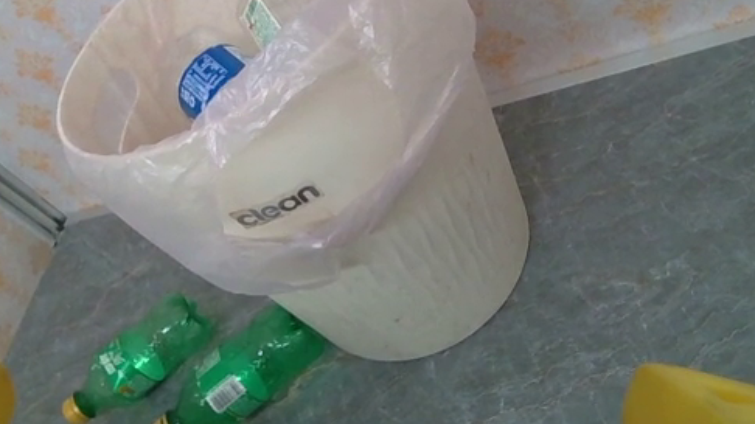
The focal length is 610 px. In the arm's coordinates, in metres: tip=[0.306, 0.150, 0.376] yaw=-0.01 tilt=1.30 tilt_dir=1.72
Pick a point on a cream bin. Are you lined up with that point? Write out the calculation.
Cream bin: pixel (328, 154)
Spot straight below the gripper: below the picture
Gap right in the picture ≈ -0.053 m
Gap up in the picture ≈ 0.176 m
Picture right, in the arm's axes = (cos(yaw), sin(yaw)) = (cos(-0.01), sin(-0.01)) = (1.000, -0.010)
Picture up, in the arm's axes = (-sin(yaw), cos(yaw)) = (0.010, 1.000)
Move = gap right × picture right + gap up × picture up = -0.053 × (1.000, -0.010) + 0.176 × (0.010, 1.000) = (-0.051, 0.177) m
Goal = tip + move = (0.306, 0.150) + (-0.051, 0.177) = (0.255, 0.327) m
Distance to move = √((-0.051)² + 0.177²) = 0.184 m
Lined up (within 0.02 m)? 0.184 ≥ 0.02, so no
